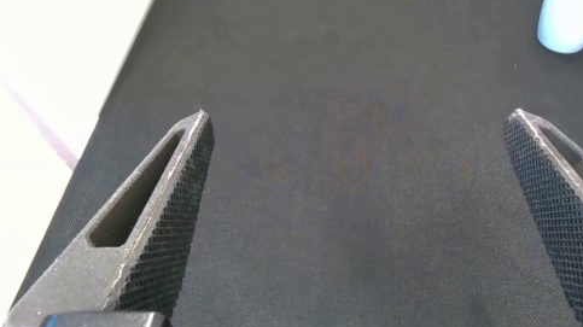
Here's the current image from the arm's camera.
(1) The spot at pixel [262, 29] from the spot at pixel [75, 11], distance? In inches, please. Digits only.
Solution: 11.0
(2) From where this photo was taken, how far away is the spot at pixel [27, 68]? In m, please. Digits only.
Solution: 0.499
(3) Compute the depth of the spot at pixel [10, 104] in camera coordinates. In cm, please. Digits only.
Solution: 51.8
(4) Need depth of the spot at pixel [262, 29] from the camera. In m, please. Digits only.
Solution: 0.513
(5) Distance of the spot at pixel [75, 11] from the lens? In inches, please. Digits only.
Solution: 22.4
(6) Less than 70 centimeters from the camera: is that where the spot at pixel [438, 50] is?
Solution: yep
